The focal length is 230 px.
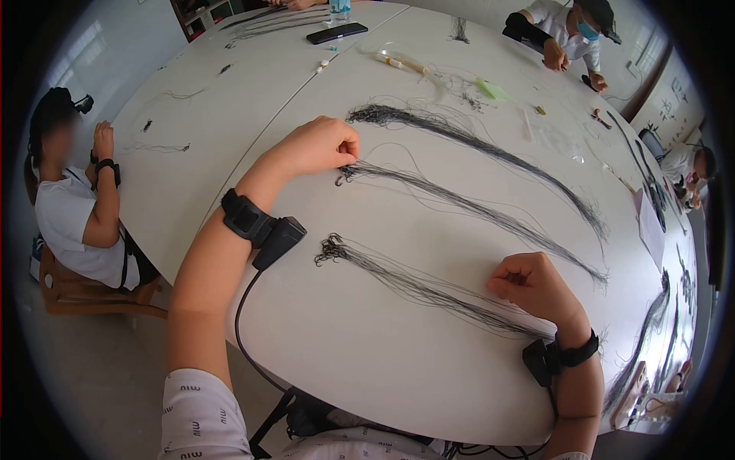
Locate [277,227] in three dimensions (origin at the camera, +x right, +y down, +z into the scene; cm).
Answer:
(-9.7, -0.4, 24.1)

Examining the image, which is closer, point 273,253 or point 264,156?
point 264,156

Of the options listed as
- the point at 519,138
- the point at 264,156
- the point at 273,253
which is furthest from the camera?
the point at 519,138

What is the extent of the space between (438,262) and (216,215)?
260 millimetres

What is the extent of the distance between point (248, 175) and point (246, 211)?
0.038m

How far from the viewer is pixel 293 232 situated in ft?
0.804

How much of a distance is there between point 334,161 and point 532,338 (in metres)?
0.344

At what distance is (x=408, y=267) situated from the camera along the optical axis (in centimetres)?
27.1

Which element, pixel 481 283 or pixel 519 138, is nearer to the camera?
pixel 481 283

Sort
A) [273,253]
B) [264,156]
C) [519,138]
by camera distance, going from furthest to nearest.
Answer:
[519,138], [273,253], [264,156]

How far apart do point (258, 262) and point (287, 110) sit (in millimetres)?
281

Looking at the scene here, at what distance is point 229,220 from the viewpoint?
0.204m

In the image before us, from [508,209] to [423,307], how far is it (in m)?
0.186

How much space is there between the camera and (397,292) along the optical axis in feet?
0.854

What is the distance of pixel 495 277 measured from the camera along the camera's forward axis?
0.793ft

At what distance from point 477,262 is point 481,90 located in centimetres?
35.8

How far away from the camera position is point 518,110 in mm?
360

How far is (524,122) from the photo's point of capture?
348 mm

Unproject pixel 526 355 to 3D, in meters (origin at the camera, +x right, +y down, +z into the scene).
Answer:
(0.195, 0.152, 0.206)

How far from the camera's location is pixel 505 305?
9.81 inches

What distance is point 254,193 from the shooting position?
21.4 centimetres

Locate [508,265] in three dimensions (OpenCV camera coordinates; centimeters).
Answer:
(16.2, 3.8, 22.9)
